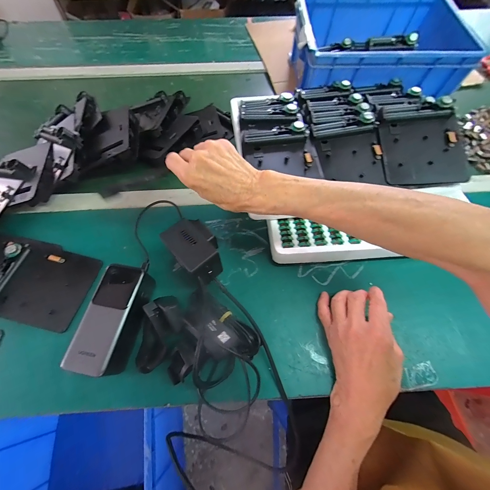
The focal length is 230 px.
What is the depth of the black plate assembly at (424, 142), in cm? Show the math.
Edge pixels: (380, 143), (462, 144)
Actual span ≈ 11.9 cm
Apparent span = √((462 - 380)² + (144 - 143)²) = 82 px
Distance from the camera = focal length · actual span / apparent span = 230 · 11.9 / 82 = 33.4 cm
